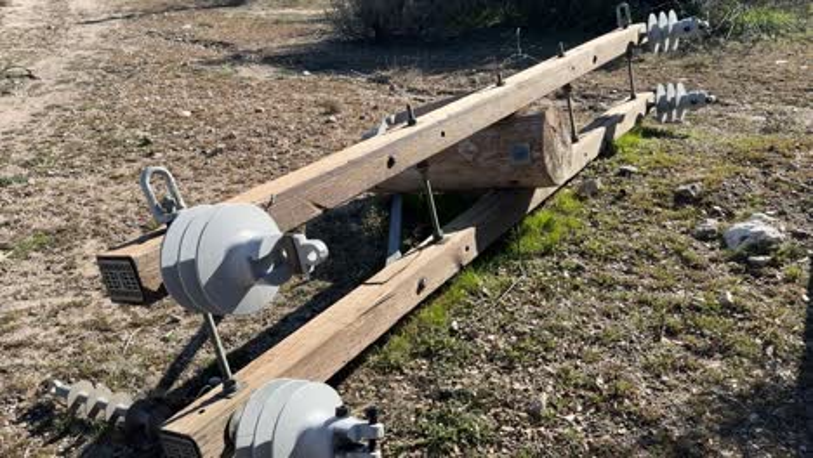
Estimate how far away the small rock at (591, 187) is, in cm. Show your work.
Endpoints: (576, 193), (602, 184)
Physical size: about 19.0 cm
Apparent size = sqrt((602 - 576)^2 + (193 - 184)^2) = 28 px
Focal length: about 810 px
Depth = focal length * physical size / apparent size = 810 * 19.0 / 28 = 549.6 cm
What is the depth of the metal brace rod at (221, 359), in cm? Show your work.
Endpoints: (210, 313), (232, 395)
Physical size: about 31.6 cm
Apparent size = sqrt((232 - 210)^2 + (395 - 313)^2) = 85 px
Depth = focal length * physical size / apparent size = 810 * 31.6 / 85 = 301.1 cm
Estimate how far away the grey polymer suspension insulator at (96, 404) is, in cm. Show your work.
Endpoints: (49, 384), (131, 406)
Physical size: about 40.3 cm
Apparent size = sqrt((131 - 49)^2 + (406 - 384)^2) = 85 px
Depth = focal length * physical size / apparent size = 810 * 40.3 / 85 = 384.0 cm
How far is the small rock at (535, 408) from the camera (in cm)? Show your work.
Endpoints: (539, 393), (539, 420)
Physical size: about 12.0 cm
Apparent size = 420 - 393 = 27 px
Depth = focal length * physical size / apparent size = 810 * 12.0 / 27 = 360.0 cm
